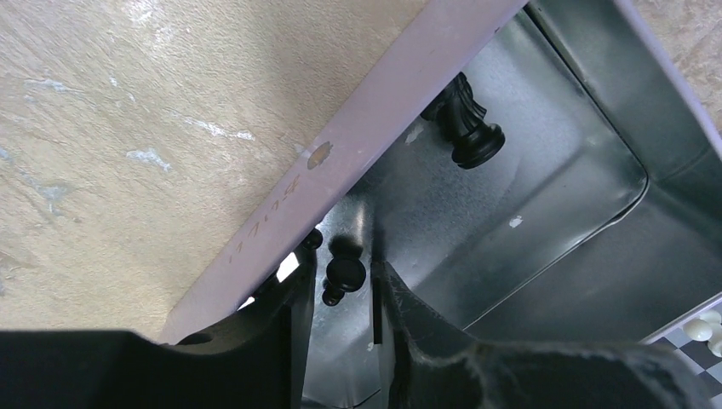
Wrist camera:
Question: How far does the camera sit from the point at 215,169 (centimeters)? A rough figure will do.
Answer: Along the camera's viewing axis, the point at 215,169 is 13 cm out.

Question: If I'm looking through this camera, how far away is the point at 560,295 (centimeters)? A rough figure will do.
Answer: The point at 560,295 lies at roughly 15 cm from the camera.

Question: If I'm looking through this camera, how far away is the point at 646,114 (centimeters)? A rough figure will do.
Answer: Measured from the camera, the point at 646,114 is 11 cm away.

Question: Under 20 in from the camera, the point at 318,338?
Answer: Yes.

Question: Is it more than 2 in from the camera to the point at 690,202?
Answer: Yes.

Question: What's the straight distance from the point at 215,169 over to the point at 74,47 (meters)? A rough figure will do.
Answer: Between the point at 215,169 and the point at 74,47, the distance is 0.05 m.

